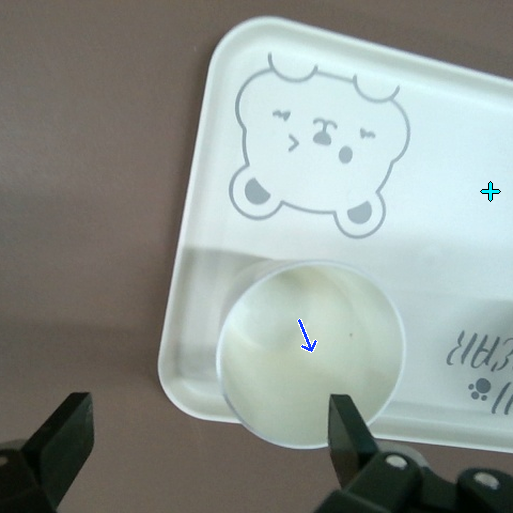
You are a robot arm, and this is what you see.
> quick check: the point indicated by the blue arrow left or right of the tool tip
right
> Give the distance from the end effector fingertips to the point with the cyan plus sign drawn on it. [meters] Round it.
0.21
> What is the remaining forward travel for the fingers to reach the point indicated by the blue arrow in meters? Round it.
0.07
